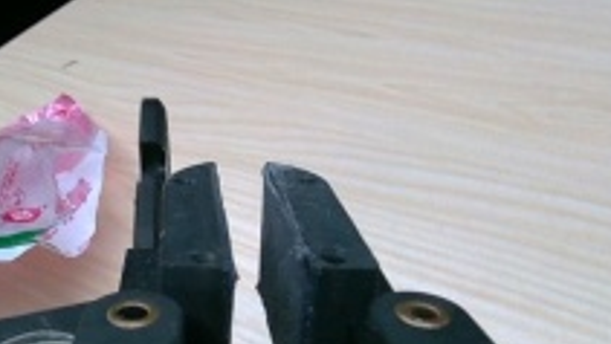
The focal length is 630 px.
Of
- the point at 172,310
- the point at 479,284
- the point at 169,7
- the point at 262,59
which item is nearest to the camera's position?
the point at 172,310

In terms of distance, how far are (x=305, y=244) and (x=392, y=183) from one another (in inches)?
10.78

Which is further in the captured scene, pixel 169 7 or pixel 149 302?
pixel 169 7

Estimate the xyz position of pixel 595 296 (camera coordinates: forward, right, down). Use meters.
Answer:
(0.283, 0.116, 0.051)

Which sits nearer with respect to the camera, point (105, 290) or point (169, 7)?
point (105, 290)

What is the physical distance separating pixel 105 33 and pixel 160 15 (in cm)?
5.3

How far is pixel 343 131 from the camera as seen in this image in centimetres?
39.3

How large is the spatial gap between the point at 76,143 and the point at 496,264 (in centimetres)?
24.4

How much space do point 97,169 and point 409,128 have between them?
18.5 cm

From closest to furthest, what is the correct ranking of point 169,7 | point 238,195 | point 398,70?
1. point 238,195
2. point 398,70
3. point 169,7

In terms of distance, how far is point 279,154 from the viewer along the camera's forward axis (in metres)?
0.384

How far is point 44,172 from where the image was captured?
13.49 inches

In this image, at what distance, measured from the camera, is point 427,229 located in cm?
32.3

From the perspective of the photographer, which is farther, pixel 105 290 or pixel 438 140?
pixel 438 140

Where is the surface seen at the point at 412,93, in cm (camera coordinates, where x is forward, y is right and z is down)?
(41.3, 6.4, -4.9)

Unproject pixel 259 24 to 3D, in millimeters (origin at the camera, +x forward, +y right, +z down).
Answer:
(518, -39, -121)

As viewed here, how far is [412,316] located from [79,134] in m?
0.353

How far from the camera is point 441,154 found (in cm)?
36.4

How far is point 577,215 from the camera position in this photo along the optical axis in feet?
1.044

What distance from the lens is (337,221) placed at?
0.289 ft

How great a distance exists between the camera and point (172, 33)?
532 millimetres

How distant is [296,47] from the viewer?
0.480m

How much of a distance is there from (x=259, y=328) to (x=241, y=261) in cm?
4.2
